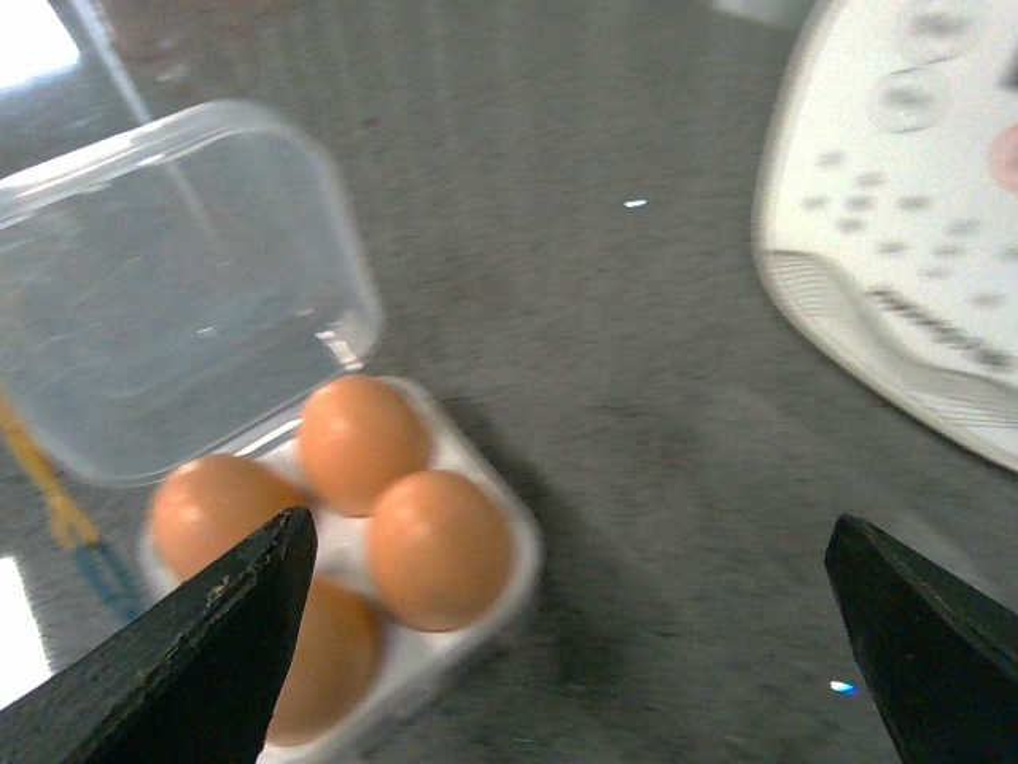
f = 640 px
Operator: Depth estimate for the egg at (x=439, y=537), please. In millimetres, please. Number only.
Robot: 169
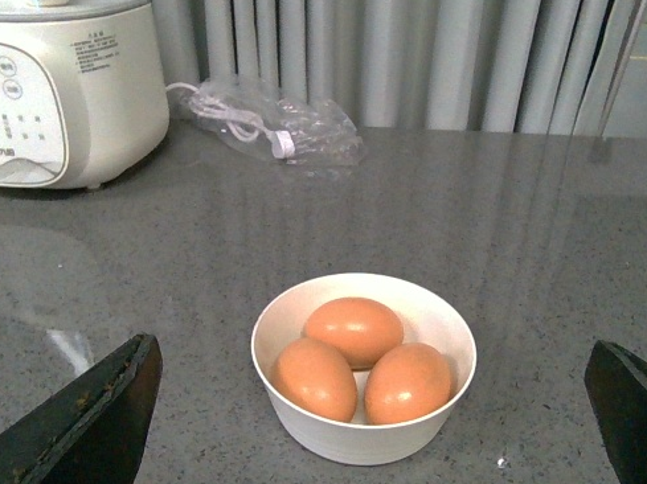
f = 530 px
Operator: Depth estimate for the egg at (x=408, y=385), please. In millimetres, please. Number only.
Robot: 254
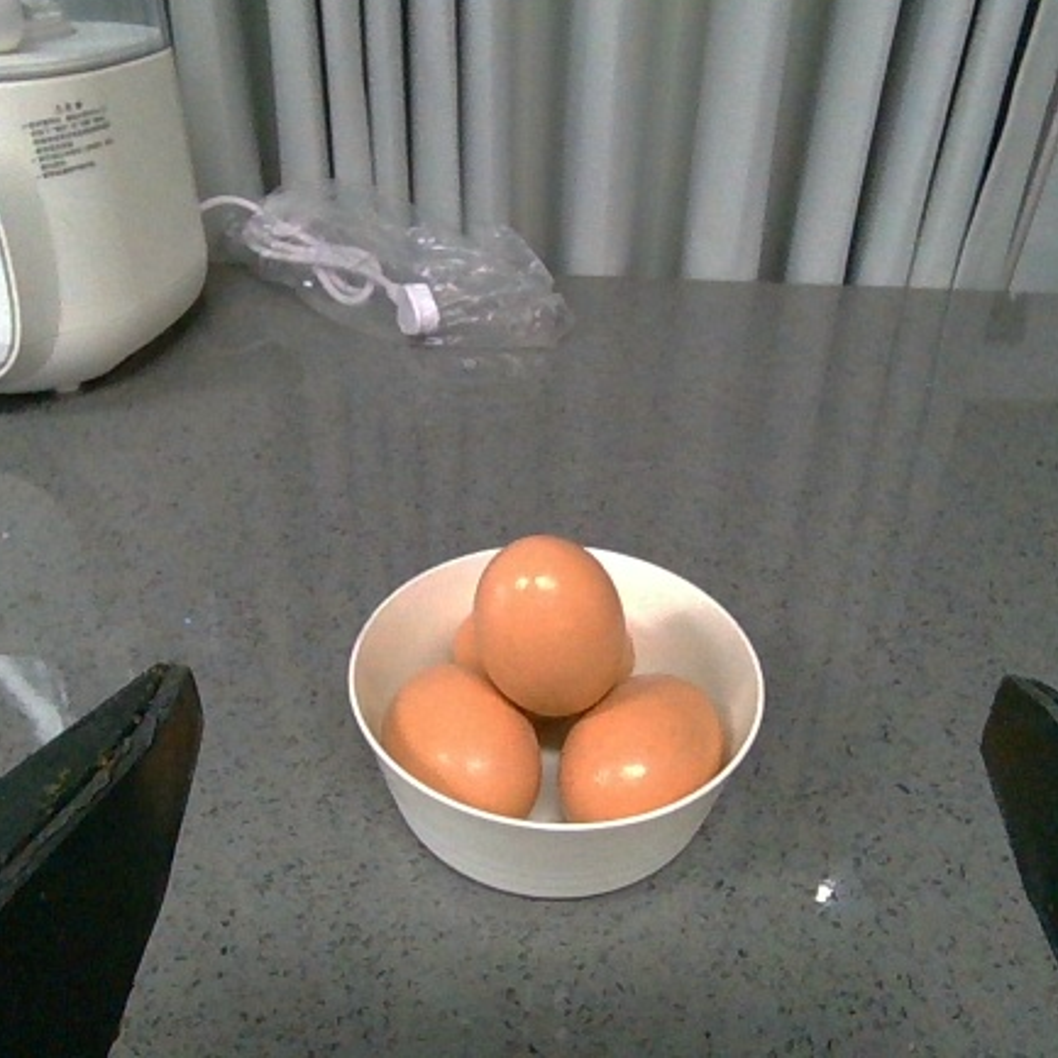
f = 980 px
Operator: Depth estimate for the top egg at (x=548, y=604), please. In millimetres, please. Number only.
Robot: 261
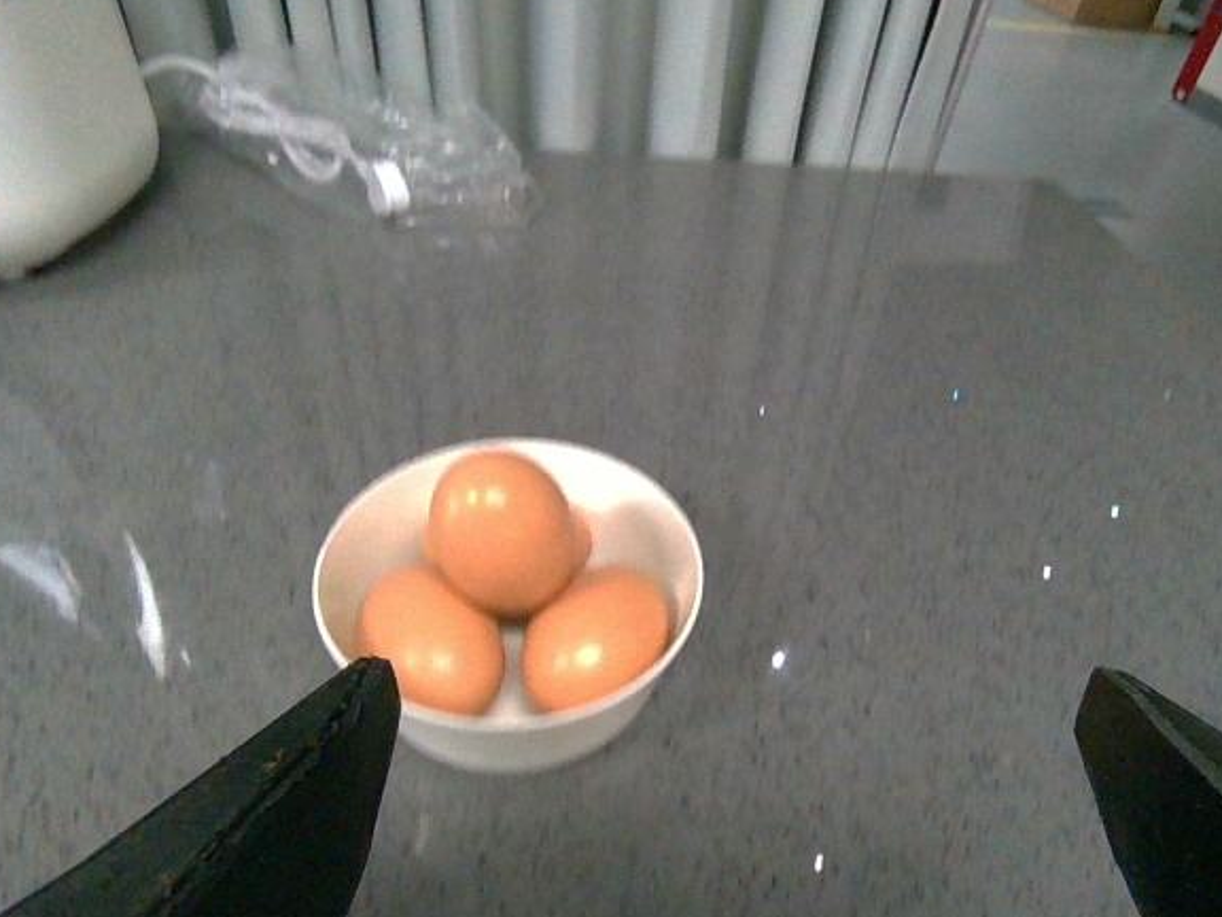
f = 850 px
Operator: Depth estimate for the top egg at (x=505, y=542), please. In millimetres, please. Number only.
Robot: 237
